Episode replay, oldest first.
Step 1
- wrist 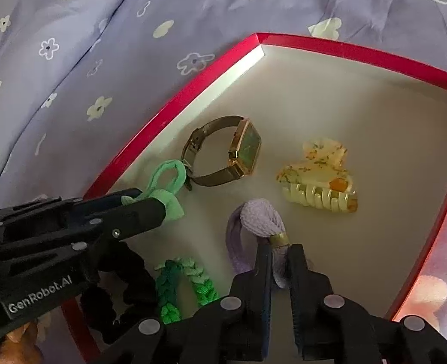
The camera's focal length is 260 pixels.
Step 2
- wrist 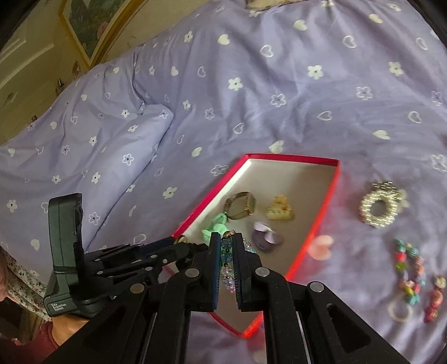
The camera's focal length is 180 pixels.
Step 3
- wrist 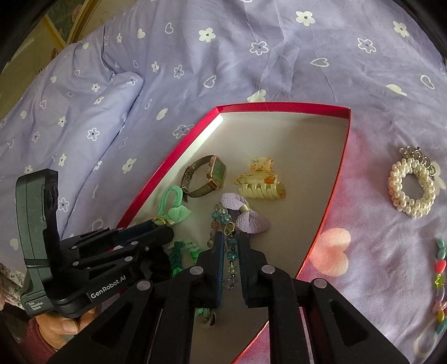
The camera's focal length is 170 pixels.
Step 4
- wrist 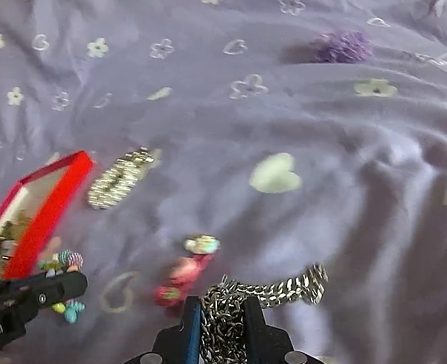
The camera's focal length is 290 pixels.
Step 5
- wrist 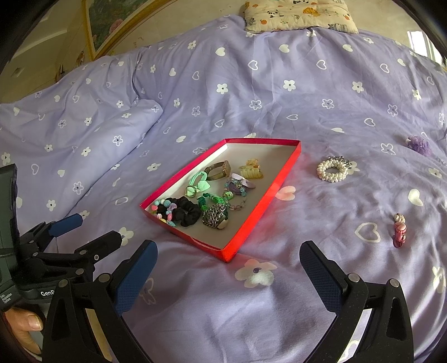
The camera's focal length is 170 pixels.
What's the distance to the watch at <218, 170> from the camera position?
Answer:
37.5 cm.
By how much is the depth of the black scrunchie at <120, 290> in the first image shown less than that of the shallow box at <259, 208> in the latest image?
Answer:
5.9 cm.
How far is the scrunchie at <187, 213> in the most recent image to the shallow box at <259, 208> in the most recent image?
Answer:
11.4 cm.
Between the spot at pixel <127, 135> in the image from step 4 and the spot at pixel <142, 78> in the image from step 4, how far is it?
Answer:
16.0 cm.
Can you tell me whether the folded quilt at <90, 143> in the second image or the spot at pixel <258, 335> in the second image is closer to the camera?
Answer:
The spot at pixel <258, 335> in the second image.
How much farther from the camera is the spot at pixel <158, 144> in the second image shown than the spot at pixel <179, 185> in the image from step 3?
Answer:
49.1 cm.
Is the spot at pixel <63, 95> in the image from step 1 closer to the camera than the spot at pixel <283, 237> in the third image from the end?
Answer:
No.
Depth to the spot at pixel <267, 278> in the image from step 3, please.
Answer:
7.2 cm.
